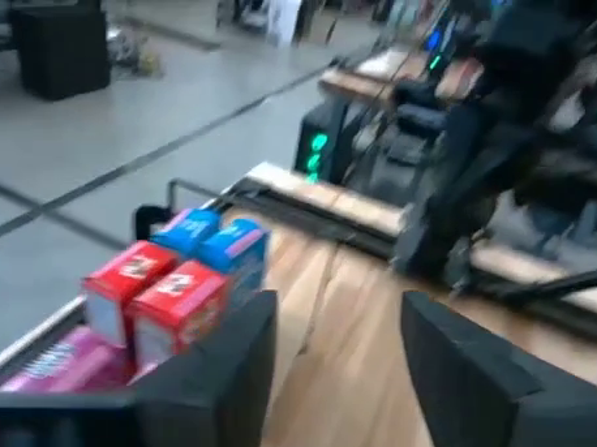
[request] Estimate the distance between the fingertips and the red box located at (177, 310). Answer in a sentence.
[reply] The red box located at (177, 310) lies roughly 26.2 centimeters from the fingertips.
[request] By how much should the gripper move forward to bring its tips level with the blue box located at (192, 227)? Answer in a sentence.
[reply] The forward offset of the blue box located at (192, 227) from the gripper's fingertips along the gripper's pointing direction is 30.9 centimeters.
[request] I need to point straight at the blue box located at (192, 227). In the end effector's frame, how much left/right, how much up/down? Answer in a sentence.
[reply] Aligning the claw with the blue box located at (192, 227) in the end effector's frame takes 12.7 centimeters to the left and 8.0 centimeters down.
